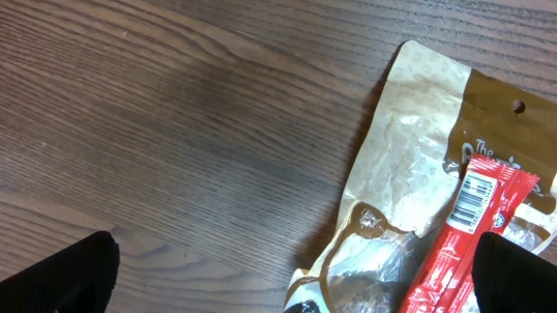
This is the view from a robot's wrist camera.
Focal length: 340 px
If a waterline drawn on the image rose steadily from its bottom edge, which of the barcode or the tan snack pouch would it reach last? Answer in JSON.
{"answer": "the tan snack pouch"}
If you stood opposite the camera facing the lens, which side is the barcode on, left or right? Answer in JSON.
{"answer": "left"}
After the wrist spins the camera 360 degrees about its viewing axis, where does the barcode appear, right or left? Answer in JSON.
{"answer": "right"}
